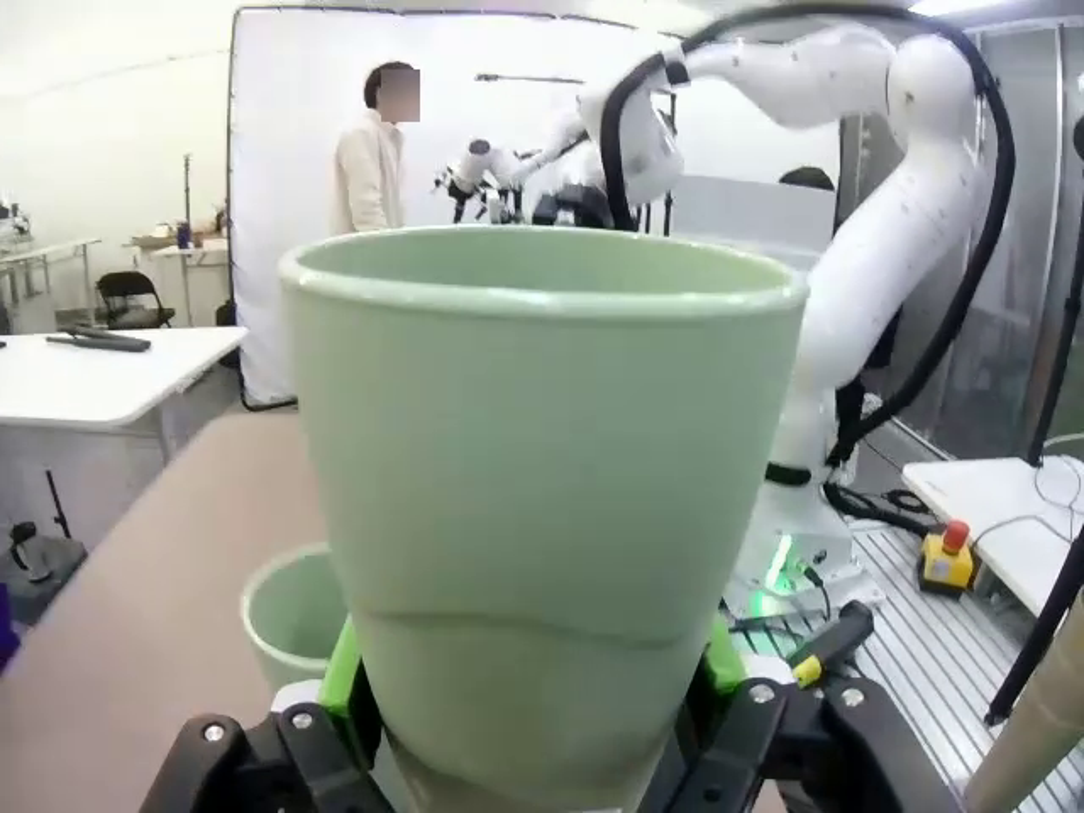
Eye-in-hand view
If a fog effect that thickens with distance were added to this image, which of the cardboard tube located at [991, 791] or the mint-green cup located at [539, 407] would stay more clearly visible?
the mint-green cup

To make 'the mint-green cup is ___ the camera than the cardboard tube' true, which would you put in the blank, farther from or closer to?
closer to

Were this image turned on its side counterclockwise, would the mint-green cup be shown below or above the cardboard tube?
below

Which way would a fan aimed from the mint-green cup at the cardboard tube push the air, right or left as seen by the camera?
right

